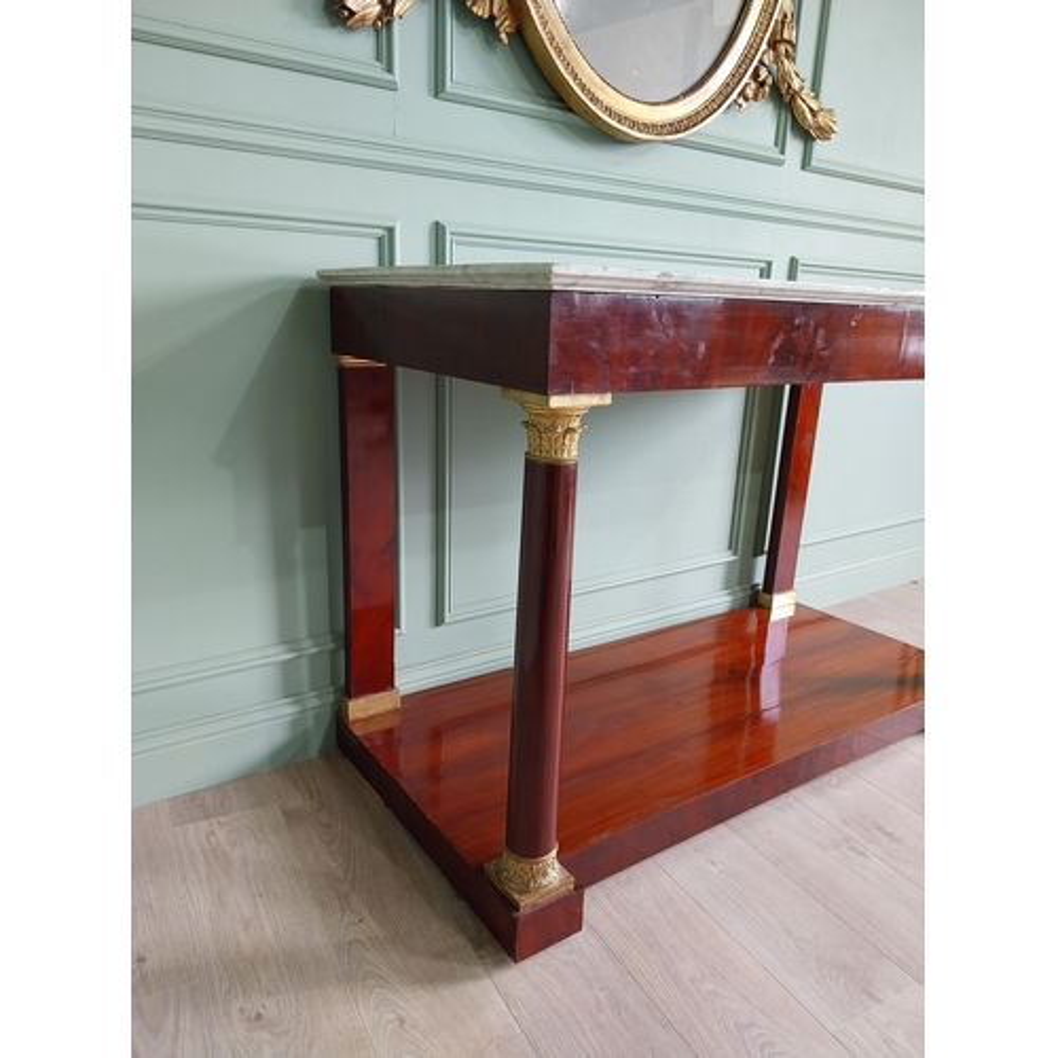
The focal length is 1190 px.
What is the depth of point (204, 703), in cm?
192.7
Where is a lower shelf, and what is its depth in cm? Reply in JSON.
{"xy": [640, 748], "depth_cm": 195.0}
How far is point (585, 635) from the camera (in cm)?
237.0
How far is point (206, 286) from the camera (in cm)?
178.4
